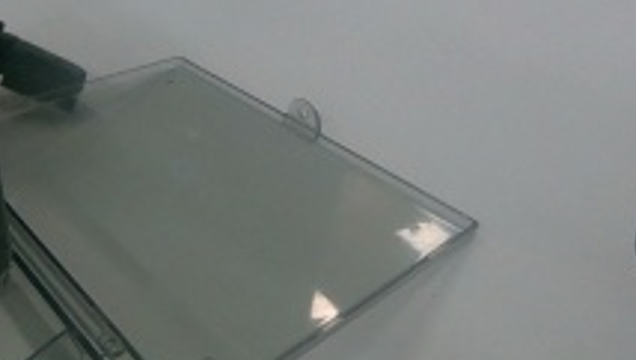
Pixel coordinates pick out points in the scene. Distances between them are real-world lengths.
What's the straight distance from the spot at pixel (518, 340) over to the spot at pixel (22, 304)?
17.3 centimetres.
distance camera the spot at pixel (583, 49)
29.7 centimetres.
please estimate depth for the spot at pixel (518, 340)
20.4 centimetres.
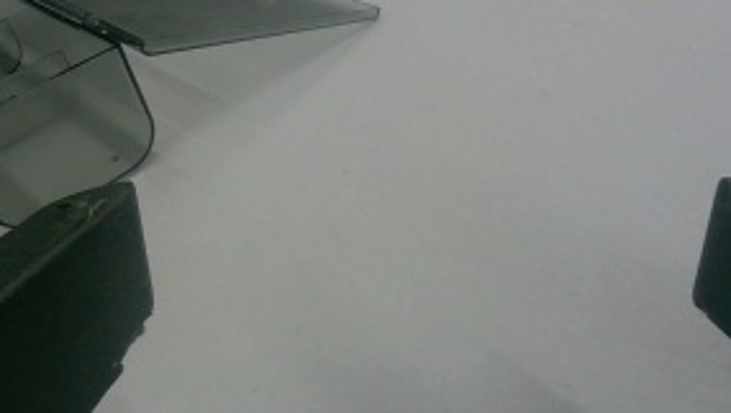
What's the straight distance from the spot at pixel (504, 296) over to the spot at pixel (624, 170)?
6.4 centimetres.
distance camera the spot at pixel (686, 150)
17.8 centimetres.
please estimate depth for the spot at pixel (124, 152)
19.9 centimetres.
